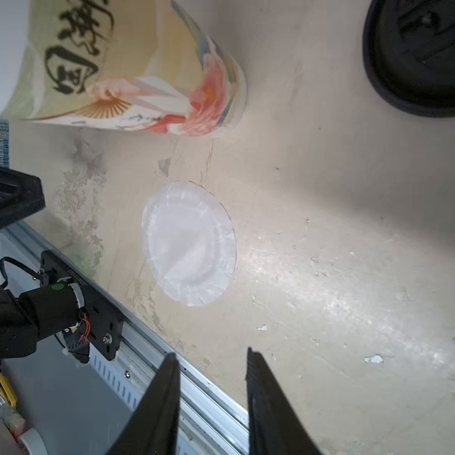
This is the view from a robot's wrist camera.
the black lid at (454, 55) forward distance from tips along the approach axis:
3 inches
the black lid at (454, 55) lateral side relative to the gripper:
right
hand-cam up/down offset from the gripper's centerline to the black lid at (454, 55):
up by 4 inches
